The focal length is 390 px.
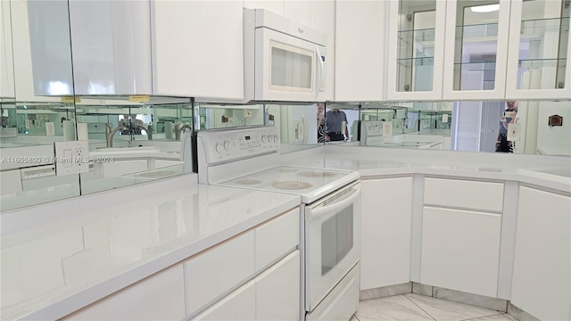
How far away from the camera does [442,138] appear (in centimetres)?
272

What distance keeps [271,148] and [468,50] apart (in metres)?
1.37

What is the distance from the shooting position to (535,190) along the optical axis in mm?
1975

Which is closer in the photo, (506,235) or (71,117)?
(71,117)

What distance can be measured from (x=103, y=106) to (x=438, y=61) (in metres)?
1.98

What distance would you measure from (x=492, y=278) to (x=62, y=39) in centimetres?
238

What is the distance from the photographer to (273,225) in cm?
139

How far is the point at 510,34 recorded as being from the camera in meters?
2.26

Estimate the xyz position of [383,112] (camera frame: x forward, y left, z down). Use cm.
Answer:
(290, -73, -36)

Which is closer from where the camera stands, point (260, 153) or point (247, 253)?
point (247, 253)

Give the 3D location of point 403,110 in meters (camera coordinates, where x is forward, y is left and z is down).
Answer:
(2.80, -0.86, -0.37)

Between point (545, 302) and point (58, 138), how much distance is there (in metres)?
2.31

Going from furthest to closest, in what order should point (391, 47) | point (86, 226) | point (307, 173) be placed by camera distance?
point (391, 47)
point (307, 173)
point (86, 226)

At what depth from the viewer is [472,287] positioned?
2258 mm

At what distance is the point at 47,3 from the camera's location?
128cm

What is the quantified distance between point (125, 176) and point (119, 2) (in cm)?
66

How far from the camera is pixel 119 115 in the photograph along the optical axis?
4.92ft

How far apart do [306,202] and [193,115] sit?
739 millimetres

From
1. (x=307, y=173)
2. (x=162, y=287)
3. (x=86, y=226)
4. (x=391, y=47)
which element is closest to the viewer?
(x=162, y=287)

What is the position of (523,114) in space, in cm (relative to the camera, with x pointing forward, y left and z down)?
(245, -151, -29)

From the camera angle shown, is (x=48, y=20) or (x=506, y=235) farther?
(x=506, y=235)

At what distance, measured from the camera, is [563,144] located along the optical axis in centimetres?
237

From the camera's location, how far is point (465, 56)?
7.92 ft
